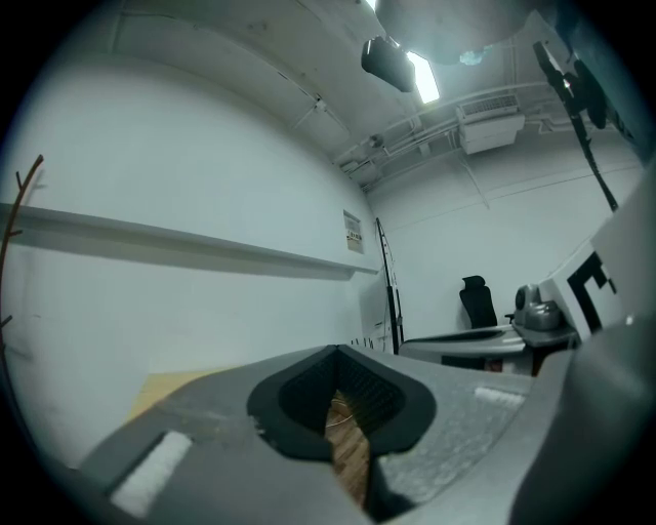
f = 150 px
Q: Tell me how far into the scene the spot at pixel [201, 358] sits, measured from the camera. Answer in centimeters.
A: 63.3
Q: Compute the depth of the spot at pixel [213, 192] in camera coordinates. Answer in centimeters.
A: 74.8
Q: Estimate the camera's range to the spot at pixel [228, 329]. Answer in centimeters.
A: 79.5
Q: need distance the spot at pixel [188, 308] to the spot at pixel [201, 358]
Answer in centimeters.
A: 29.0
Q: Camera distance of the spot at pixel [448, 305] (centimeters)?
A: 165.4
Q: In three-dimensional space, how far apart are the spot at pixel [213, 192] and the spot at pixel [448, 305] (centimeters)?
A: 256.1
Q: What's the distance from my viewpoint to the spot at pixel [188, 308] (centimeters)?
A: 65.8
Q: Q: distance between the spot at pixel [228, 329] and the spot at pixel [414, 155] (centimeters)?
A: 319.5
